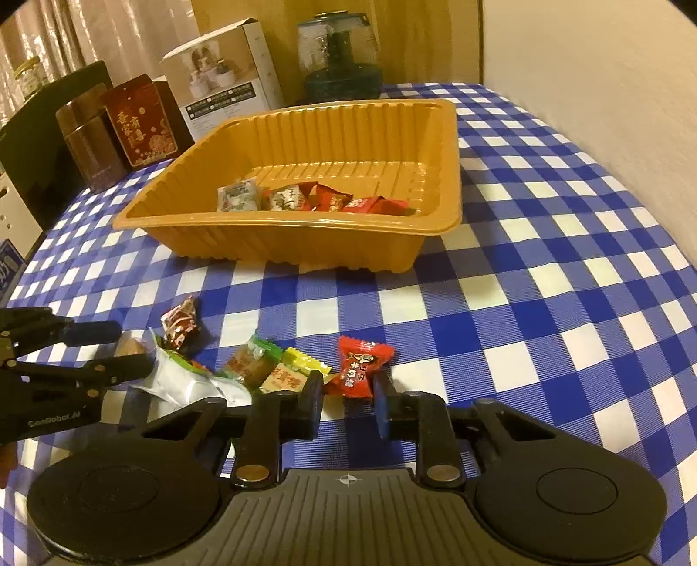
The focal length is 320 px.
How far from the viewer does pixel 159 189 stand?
262 millimetres

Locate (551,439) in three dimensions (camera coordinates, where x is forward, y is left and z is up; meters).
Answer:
(0.061, -0.048, -0.032)

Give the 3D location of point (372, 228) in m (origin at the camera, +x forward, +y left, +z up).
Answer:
(0.163, -0.012, 0.037)

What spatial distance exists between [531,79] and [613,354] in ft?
1.48

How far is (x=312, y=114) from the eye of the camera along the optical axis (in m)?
0.31

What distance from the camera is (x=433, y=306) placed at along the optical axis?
20.4 cm

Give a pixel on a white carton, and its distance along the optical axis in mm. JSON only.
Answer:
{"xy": [226, 71], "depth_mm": 349}

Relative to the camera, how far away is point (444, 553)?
0.04 m

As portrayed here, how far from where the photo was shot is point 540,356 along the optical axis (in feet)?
0.55

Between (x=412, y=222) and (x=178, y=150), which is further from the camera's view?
(x=178, y=150)

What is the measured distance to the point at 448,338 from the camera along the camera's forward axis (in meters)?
0.19

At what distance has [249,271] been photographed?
25.1cm

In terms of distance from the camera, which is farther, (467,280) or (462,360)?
(467,280)

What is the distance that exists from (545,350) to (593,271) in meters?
0.09

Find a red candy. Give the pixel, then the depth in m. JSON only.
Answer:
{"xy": [359, 367], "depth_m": 0.161}

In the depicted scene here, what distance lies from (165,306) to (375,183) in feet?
0.73

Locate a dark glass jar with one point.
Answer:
(337,57)

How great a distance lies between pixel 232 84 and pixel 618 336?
0.52 meters

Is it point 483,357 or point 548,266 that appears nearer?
point 483,357

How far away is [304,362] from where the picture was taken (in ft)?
0.60

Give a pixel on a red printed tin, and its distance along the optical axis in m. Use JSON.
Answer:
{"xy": [142, 121], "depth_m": 0.403}
